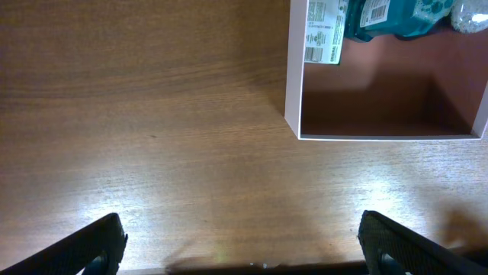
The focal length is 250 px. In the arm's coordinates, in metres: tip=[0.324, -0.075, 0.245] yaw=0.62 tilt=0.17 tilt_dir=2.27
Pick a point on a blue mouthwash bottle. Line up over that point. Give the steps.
Blue mouthwash bottle: pixel (406, 18)
Spot straight below the gripper: (247, 110)
Error right in the image ≈ 0.122 m
Error up in the image ≈ 0.096 m
Image right, in the arm's axes = (cos(yaw), sin(yaw)) = (cos(0.62), sin(0.62)) = (0.814, 0.581)
Image up, in the arm's axes = (-sin(yaw), cos(yaw)) = (-0.581, 0.814)
Move = error right · image right + error up · image up = 0.122 · (0.814, 0.581) + 0.096 · (-0.581, 0.814) = (0.044, 0.149) m
New position = tip + move = (0.324, -0.075) + (0.044, 0.149) = (0.368, 0.074) m
Distance to move = √(0.044² + 0.149²) = 0.155 m
Already lined up (within 0.02 m)? 0.155 ≥ 0.02, so no
